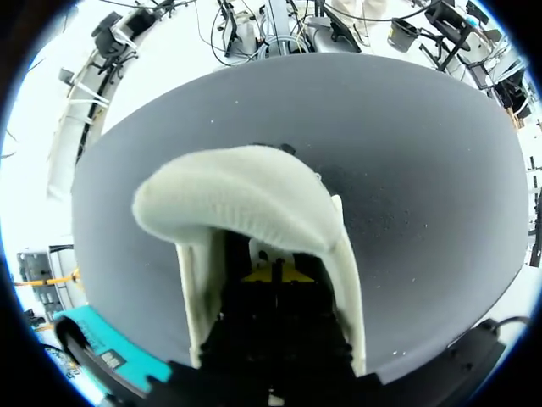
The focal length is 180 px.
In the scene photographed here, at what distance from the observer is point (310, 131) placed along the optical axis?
141 mm

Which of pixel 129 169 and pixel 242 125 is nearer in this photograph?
pixel 242 125

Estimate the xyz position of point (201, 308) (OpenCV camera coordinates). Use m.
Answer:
(-0.034, 0.050, 0.067)

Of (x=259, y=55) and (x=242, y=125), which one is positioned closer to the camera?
(x=242, y=125)

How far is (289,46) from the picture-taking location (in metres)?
0.695

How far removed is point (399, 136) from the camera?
12.8 centimetres

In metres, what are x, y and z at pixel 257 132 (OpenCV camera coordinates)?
(-0.015, -0.059, 0.149)

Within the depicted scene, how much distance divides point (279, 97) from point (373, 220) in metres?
0.137

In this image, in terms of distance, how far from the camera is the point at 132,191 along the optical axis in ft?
0.565

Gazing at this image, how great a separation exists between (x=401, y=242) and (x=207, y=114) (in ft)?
0.721

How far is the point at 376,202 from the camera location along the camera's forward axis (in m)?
0.128

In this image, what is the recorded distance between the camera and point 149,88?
118.0 centimetres

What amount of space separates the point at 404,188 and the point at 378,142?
0.151 feet

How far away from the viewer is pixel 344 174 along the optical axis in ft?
0.440

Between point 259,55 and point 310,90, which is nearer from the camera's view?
point 310,90

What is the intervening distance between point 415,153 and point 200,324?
0.672 ft

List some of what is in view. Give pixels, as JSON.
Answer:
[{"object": "shoe", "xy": [246, 191]}]

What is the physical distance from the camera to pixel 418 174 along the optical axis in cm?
12.3
